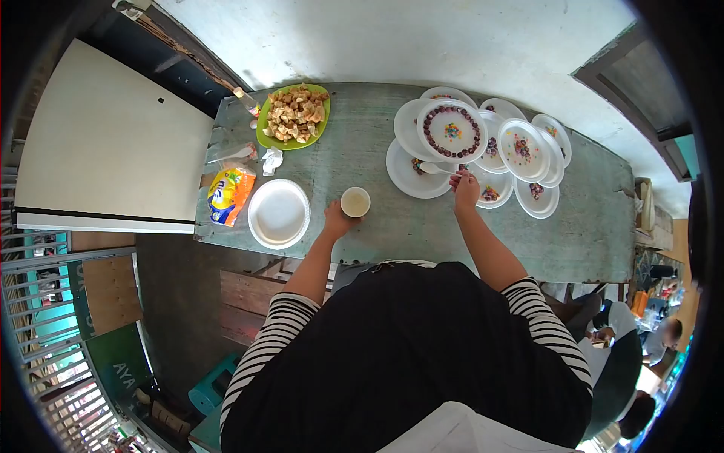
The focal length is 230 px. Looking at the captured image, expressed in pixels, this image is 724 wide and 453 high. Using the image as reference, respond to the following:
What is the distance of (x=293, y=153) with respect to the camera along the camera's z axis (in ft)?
2.261

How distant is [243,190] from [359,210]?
388 mm

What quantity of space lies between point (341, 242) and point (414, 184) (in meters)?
0.270

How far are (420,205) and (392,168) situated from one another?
0.431ft

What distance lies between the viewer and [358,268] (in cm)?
65.6

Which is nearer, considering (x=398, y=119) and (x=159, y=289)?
(x=398, y=119)

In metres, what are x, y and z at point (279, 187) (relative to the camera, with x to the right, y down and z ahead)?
(-0.227, -0.142, 0.687)

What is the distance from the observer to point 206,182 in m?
0.737

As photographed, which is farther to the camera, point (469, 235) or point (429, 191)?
point (429, 191)

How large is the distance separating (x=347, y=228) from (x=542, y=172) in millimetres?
650

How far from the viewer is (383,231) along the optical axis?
0.651 metres

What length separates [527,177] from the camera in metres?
0.539

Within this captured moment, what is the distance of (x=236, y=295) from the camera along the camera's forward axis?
0.960 meters

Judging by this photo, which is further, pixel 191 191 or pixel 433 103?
pixel 191 191

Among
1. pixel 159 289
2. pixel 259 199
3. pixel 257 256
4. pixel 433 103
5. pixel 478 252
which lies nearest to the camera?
pixel 478 252

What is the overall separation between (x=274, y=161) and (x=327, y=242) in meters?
0.326

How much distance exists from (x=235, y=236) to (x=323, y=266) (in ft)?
1.321

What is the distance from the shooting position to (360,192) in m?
0.582

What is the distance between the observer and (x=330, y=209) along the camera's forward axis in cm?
61.4

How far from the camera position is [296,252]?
0.688 m

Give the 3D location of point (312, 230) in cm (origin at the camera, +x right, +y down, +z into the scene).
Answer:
(-11.9, -0.7, 67.8)

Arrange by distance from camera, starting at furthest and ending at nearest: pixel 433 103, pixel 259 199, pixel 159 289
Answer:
pixel 159 289 → pixel 259 199 → pixel 433 103

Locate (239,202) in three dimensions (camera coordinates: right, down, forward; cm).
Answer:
(-36.6, -9.9, 68.4)
